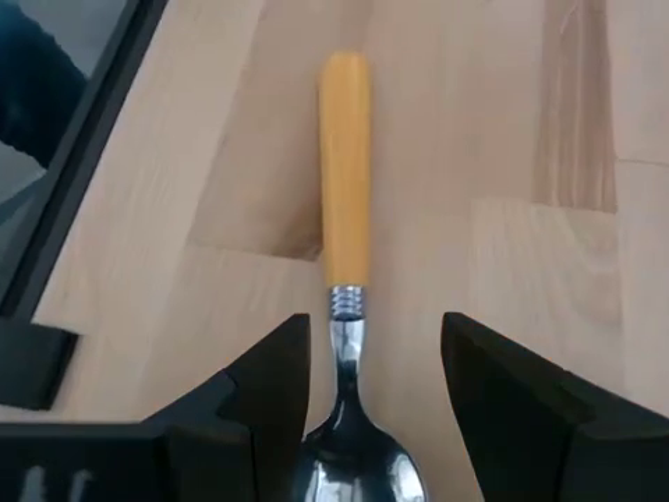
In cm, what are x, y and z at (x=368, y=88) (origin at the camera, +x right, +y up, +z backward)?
(1.3, 6.1, -16.8)

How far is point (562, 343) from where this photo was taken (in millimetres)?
133

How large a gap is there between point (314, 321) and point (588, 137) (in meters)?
0.116

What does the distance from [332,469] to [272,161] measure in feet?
0.343

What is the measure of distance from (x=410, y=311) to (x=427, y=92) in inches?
3.39

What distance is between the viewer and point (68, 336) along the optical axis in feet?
0.470

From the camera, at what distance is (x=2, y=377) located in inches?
5.34

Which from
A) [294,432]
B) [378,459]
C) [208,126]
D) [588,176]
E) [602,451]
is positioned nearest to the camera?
[602,451]

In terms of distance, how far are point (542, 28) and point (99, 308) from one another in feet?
0.646

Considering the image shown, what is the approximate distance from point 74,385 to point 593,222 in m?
0.174

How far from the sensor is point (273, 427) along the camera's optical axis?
6.8cm

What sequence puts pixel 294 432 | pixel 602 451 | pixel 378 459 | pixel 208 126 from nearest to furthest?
pixel 602 451, pixel 294 432, pixel 378 459, pixel 208 126

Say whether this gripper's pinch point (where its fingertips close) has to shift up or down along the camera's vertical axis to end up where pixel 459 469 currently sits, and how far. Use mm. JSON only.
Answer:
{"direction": "down", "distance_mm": 41}

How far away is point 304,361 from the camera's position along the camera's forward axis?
0.296 ft

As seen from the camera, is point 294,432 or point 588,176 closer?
point 294,432

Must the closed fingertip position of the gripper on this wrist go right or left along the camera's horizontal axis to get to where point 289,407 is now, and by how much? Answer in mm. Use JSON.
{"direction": "left", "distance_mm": 18}

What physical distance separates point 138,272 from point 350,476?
95 millimetres

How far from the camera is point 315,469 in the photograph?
4.77 inches

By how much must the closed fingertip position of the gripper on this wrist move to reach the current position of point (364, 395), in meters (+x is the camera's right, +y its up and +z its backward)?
(-0.001, -0.023, -0.022)

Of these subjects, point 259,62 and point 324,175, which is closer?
point 324,175

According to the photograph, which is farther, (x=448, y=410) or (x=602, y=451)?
(x=448, y=410)

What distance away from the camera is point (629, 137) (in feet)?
0.517

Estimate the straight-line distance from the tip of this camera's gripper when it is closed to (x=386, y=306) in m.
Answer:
0.033

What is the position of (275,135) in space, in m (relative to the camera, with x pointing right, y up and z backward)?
(-0.022, 0.043, -0.170)

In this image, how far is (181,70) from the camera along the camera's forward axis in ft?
0.611

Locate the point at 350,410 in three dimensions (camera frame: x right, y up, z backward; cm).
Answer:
(0.4, -4.5, -12.6)

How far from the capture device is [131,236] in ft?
0.519
